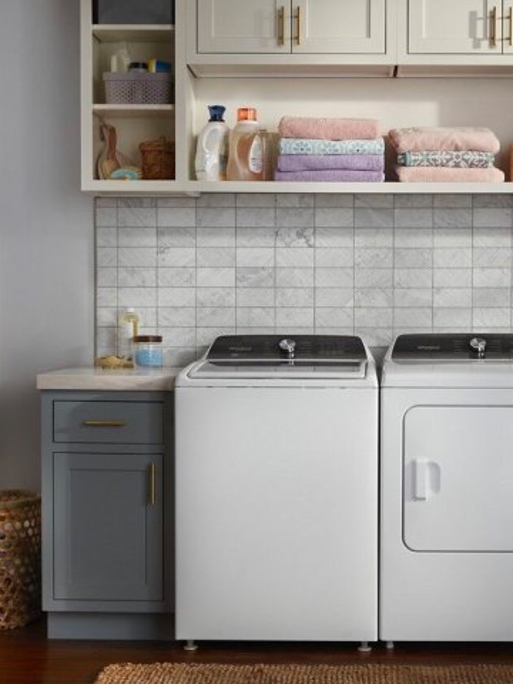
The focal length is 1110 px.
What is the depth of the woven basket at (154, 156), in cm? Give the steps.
Endpoints: (160, 137), (160, 180)
Actual size ≈ 14.1 cm
Apparent size = 180 - 137 = 43 px
Depth = focal length · actual size / apparent size = 1110 · 14.1 / 43 = 364.0 cm
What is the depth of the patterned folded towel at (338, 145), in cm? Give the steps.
Endpoints: (278, 147), (384, 145)
Actual size ≈ 33.8 cm
Apparent size = √((384 - 278)² + (147 - 145)²) = 106 px
Depth = focal length · actual size / apparent size = 1110 · 33.8 / 106 = 353.9 cm
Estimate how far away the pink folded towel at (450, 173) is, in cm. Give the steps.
Endpoints: (397, 174), (505, 175)
Actual size ≈ 34.2 cm
Apparent size = √((505 - 397)² + (175 - 174)²) = 108 px
Depth = focal length · actual size / apparent size = 1110 · 34.2 / 108 = 351.5 cm
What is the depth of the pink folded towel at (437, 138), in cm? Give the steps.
Endpoints: (390, 140), (499, 140)
Actual size ≈ 34.8 cm
Apparent size = 499 - 390 = 109 px
Depth = focal length · actual size / apparent size = 1110 · 34.8 / 109 = 354.4 cm
